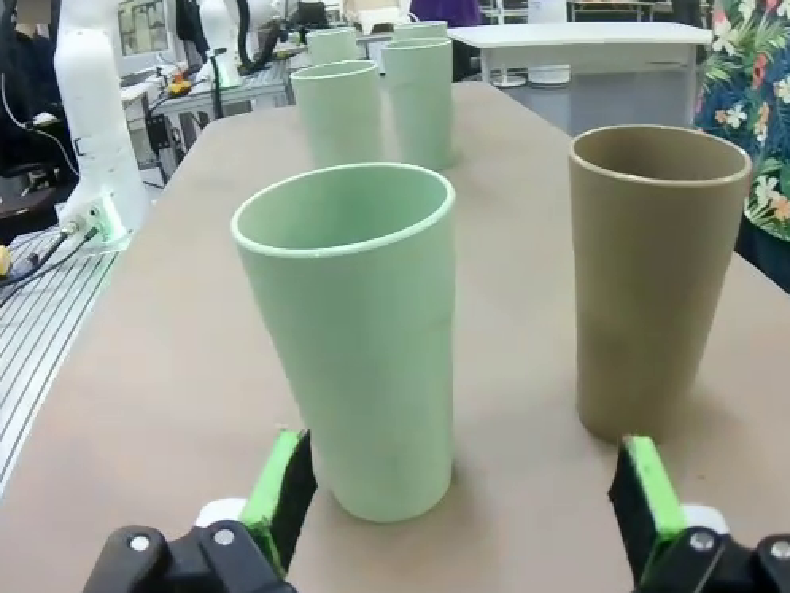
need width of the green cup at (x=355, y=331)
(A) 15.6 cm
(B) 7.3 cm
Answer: (B) 7.3 cm
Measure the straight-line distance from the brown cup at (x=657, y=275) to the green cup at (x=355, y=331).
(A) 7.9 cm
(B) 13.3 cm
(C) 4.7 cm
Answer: (B) 13.3 cm
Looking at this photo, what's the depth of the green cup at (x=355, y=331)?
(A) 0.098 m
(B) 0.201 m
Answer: (B) 0.201 m
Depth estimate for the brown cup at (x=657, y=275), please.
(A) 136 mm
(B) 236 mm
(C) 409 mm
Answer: (B) 236 mm
